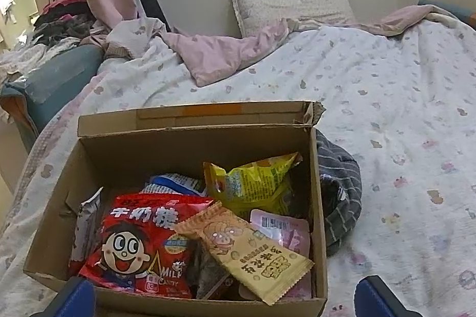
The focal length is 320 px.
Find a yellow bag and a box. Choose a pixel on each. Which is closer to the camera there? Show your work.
Yellow bag: at (258, 184), depth ≈ 32.3 cm
Box: at (118, 150), depth ≈ 37.2 cm
Depths: 32.3 < 37.2
Answer: yellow bag
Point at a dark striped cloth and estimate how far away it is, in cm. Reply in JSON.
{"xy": [341, 184], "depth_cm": 34.0}
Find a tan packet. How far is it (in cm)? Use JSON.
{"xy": [264, 265], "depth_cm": 24.6}
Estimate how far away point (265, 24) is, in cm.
134.8
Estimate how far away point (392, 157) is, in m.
0.441
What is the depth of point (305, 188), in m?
0.351
